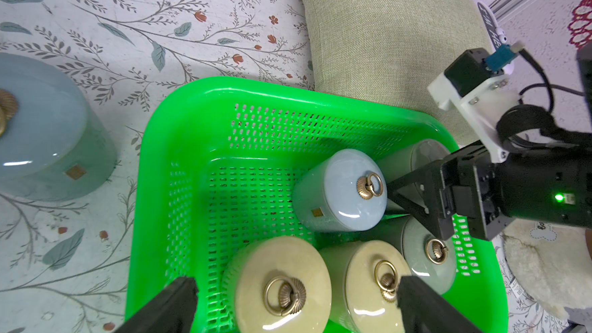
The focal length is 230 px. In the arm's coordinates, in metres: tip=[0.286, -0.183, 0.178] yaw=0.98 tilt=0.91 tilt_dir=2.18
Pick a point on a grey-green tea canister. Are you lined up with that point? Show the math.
Grey-green tea canister: at (425, 153)
Going straight down, the gripper lands at: (258, 273)
Offset right in the picture: about 0.178 m
Offset up in the picture: about 0.110 m
Picture right, in the arm's axes = (cos(yaw), sin(yaw)) = (cos(0.98), sin(0.98)) = (0.557, 0.830)
Picture up, in the arm's axes = (-sin(yaw), cos(yaw)) = (-0.830, 0.557)
Move = offset right * picture right + offset up * picture up = 0.178 * (0.557, 0.830) + 0.110 * (-0.830, 0.557) = (0.008, 0.209) m
Goal = tip + move = (0.286, -0.183) + (0.008, 0.209) = (0.294, 0.026) m
Distance to move = sqrt(0.008^2 + 0.209^2) = 0.209 m
Lined up (within 0.02 m)? 0.209 >= 0.02, so no
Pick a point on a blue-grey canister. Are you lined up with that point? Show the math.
Blue-grey canister: at (41, 129)
Going straight down, the gripper lands at: (258, 273)
Offset right in the picture: about -0.141 m
Offset up in the picture: about 0.080 m
Picture right, in the arm's axes = (cos(yaw), sin(yaw)) = (cos(0.98), sin(0.98)) = (0.557, 0.830)
Picture up, in the arm's axes = (-sin(yaw), cos(yaw)) = (-0.830, 0.557)
Move = offset right * picture right + offset up * picture up = -0.141 * (0.557, 0.830) + 0.080 * (-0.830, 0.557) = (-0.145, -0.072) m
Goal = tip + move = (0.286, -0.183) + (-0.145, -0.072) = (0.141, -0.255) m
Distance to move = sqrt((-0.145)^2 + (-0.072)^2) = 0.162 m
Lined up (within 0.02 m)? 0.162 >= 0.02, so no
